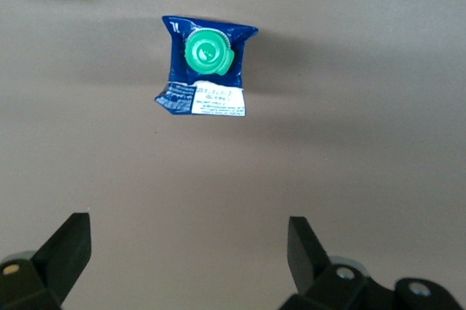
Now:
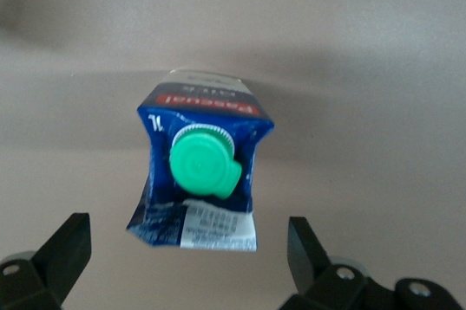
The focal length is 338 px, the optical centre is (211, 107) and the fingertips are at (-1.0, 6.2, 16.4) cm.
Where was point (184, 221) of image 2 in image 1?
[194, 96]
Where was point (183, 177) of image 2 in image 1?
[194, 62]
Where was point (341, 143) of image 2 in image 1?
[323, 80]
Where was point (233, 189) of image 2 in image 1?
[228, 67]
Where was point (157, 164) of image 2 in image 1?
[176, 55]
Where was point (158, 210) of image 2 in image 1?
[176, 87]
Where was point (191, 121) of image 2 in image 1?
[199, 26]
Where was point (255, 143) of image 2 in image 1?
[245, 40]
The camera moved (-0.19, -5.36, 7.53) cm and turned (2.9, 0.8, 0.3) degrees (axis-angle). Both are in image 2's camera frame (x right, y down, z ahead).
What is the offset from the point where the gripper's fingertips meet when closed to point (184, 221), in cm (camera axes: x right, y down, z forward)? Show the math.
In image 1: (194, 96)
Lens distortion: small
Without the rotation = (194, 96) rotated by (-2.9, -0.8, -0.3) degrees = (189, 113)
Parallax in y = 113 - 221 = -108 px
Pixels from centre = 113 - 107 = 6 px
Depth = (focal length · move down - pixels from centre · move ahead) / parallax = (338 · (-5.36) - 6 · 7.53) / (-108) = (-1811.68 - 45.18) / (-108) = -1856.86 / (-108) = 17.2 cm
Right of the camera = (x - centre x) · depth / focal length = (184 - 211) · 17.2 / 338 = -1.4 cm
Down from the camera = (y - centre y) · depth / focal length = (221 - 107) · 17.2 / 338 = 5.8 cm
From the fingertips = (right, down, depth) - fingertips = (-1.4, 5.8, 17.2) - (-1.0, 6.2, 16.4) = (-0.4, -0.4, 0.8) cm
Between the fingers? maybe
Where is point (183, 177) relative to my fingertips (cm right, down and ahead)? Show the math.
In image 1: (194, 62)
Lens distortion: small
Without the rotation = (194, 62) rotated by (-2.9, -0.8, -0.3) degrees = (189, 79)
Parallax in y = 79 - 177 = -98 px
Pixels from centre = 79 - 107 = -28 px
Depth = (focal length · move down - pixels from centre · move ahead) / parallax = (338 · (-5.36) - (-28) · 7.53) / (-98) = (-1811.68 - (-210.84)) / (-98) = -1600.84 / (-98) = 16.3 cm
Right of the camera = (x - centre x) · depth / focal length = (183 - 211) · 16.3 / 338 = -1.4 cm
Down from the camera = (y - centre y) · depth / focal length = (177 - 107) · 16.3 / 338 = 3.4 cm
From the fingertips = (right, down, depth) - fingertips = (-1.4, 3.4, 16.3) - (-1.0, 6.2, 16.4) = (-0.4, -2.8, -0.1) cm
Between the fingers? no
